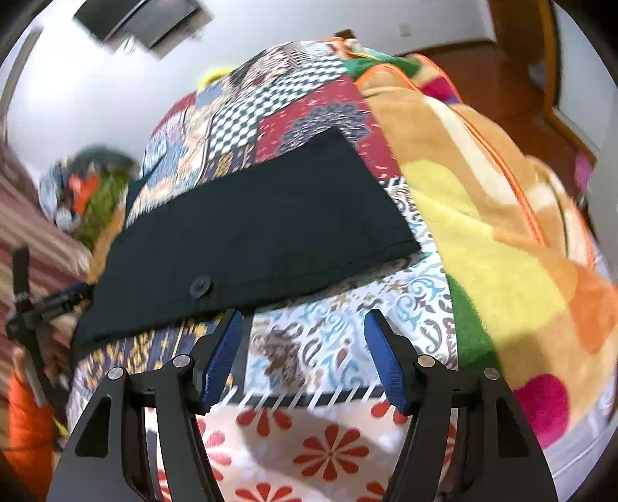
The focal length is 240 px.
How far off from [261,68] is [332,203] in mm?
487

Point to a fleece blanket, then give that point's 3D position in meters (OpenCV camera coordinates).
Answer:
(502, 239), at (0.150, -0.012, 0.131)

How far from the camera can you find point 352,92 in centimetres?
26.0

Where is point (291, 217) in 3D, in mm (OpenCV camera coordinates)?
(-8, -31, 191)

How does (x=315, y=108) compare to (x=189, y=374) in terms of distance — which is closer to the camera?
(x=189, y=374)

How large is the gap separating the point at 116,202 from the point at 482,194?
146.7 centimetres

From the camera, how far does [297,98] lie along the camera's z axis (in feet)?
1.026

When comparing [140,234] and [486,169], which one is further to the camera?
[140,234]

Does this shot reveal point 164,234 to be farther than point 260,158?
No

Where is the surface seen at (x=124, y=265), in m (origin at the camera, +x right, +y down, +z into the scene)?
(-0.222, 0.012, 0.239)

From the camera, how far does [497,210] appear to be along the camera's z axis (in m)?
0.141

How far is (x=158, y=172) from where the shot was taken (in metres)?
0.391

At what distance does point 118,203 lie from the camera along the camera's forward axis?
0.965 m

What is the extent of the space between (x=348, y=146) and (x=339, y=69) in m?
0.182

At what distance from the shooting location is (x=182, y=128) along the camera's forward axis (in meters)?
0.575

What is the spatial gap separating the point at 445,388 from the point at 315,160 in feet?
0.749

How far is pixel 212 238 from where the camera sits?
0.665ft

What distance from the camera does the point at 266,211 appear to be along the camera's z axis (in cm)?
20.5
